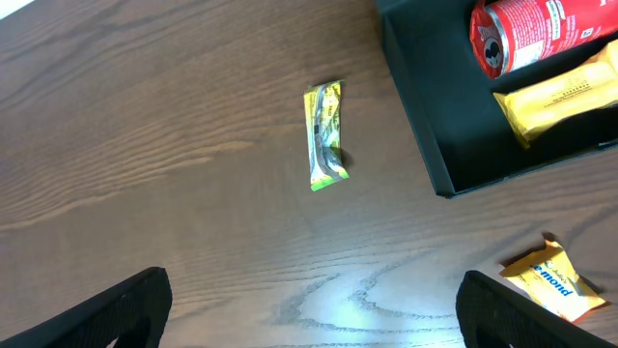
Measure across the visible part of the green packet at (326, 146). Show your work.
Real span: about 11.3 cm
Opposite edges: (322, 84), (329, 185)
Span in pixels = sqrt((329 - 322)^2 + (185 - 84)^2) = 101 px
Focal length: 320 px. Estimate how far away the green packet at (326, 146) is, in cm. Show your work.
Depth = focal length * real span / span in pixels = 320 * 11.3 / 101 = 35.8 cm
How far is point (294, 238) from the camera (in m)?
0.383
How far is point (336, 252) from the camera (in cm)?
37.0
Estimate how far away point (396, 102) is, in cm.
36.0
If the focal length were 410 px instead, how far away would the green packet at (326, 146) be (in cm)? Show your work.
Depth = focal length * real span / span in pixels = 410 * 11.3 / 101 = 45.9 cm
